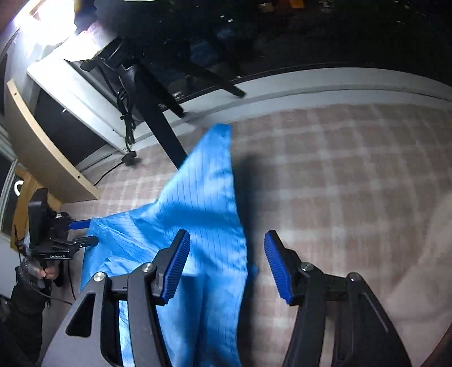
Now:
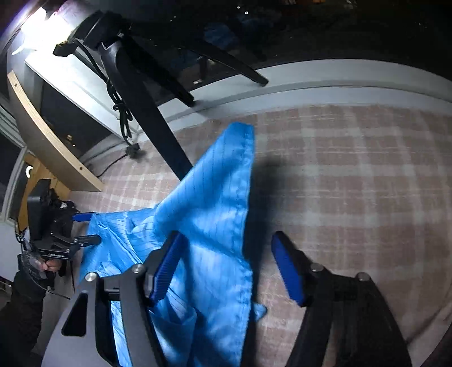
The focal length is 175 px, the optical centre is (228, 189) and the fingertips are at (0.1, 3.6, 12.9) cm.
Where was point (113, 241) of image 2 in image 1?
[116, 238]
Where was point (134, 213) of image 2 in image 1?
[136, 210]
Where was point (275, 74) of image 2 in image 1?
[250, 88]
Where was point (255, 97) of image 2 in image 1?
[235, 107]
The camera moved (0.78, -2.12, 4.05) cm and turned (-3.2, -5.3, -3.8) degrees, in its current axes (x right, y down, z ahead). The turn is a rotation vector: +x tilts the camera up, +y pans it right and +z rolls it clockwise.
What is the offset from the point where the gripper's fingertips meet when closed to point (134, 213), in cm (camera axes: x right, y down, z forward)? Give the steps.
In image 1: (136, 210)
Lens distortion: significant, but it mostly cancels in the depth
With the camera's turn undone = (136, 210) rotated by (3.2, 5.3, 3.8) degrees = (155, 194)
Shift in x = 155 - 134 = 21 px
Pixels from centre = 155 - 228 = -73 px
Depth = (focal length * move right - pixels from centre * move ahead) / shift = (175 * 0.78 - (-73) * 4.05) / 21 = (136.5 - (-295.65)) / 21 = 432.15 / 21 = 20.6 cm
Right of the camera ≈ -12.3 cm
Down from the camera ≈ 3.1 cm
Offset = (right, down, depth) - fingertips = (-12.3, 3.1, 20.6) - (0.1, 3.6, 12.9) = (-12.4, -0.5, 7.7) cm
Is that point where the fingertips would close? no
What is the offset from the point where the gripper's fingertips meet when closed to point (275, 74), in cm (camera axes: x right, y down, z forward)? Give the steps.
In image 1: (250, 88)
Lens distortion: too large to triangulate
Depth by eye ≈ 18.3 cm
Right of the camera ≈ 6.0 cm
Down from the camera ≈ -14.7 cm
Offset = (right, down, depth) - fingertips = (6.0, -14.7, 18.3) - (0.1, 3.6, 12.9) = (5.9, -18.3, 5.4) cm
Is that point where the fingertips would close? no
